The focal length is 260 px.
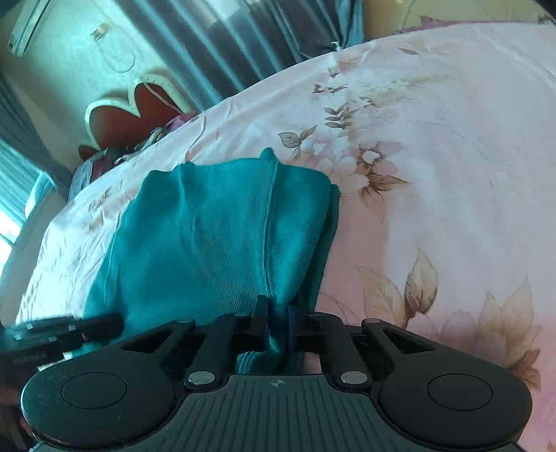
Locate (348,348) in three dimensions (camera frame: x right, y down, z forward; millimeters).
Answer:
(20, 32, 70)

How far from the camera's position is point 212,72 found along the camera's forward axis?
128.5 cm

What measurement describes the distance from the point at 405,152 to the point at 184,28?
155.8 centimetres

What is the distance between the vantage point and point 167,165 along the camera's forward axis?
16.48 inches

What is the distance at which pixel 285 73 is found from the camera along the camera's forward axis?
1.245 ft

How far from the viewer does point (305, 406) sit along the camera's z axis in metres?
0.050

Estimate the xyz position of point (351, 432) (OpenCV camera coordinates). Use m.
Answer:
(0.016, 0.041, 0.042)

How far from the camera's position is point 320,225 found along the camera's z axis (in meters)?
0.169

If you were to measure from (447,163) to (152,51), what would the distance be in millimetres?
1841

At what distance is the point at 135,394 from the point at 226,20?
160.0 cm

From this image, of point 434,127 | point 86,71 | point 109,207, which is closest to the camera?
point 434,127

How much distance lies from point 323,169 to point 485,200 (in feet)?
0.455

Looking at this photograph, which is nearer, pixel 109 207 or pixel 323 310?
pixel 323 310

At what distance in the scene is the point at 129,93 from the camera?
143.5cm

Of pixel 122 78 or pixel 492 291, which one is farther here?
pixel 122 78

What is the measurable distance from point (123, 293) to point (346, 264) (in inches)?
7.78

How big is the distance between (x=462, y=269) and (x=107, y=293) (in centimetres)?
29.3

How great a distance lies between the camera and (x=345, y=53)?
12.86 inches

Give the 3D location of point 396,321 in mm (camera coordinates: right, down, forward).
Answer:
(64, 45, 125)

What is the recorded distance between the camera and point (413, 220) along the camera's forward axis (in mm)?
151

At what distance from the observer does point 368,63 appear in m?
0.288

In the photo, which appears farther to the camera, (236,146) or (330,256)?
(236,146)

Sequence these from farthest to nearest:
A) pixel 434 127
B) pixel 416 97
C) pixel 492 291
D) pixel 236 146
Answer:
1. pixel 236 146
2. pixel 416 97
3. pixel 434 127
4. pixel 492 291
